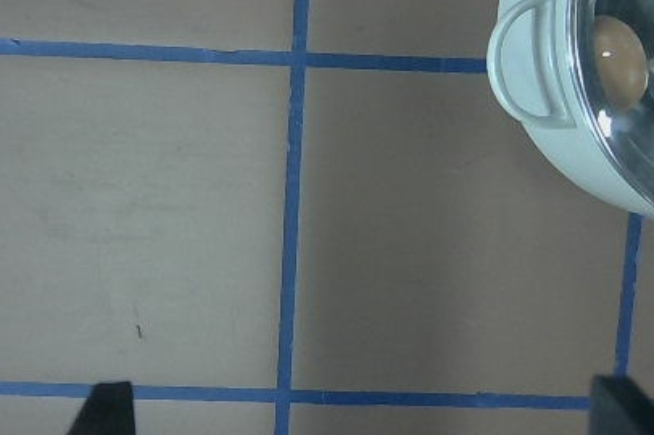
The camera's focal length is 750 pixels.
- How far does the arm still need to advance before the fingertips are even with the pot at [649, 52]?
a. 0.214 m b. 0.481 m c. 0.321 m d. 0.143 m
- c
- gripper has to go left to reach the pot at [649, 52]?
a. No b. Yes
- a
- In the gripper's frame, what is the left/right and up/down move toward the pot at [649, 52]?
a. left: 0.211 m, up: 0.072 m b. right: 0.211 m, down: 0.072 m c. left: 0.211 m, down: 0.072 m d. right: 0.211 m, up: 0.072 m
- d
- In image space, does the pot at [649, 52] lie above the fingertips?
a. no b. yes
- b
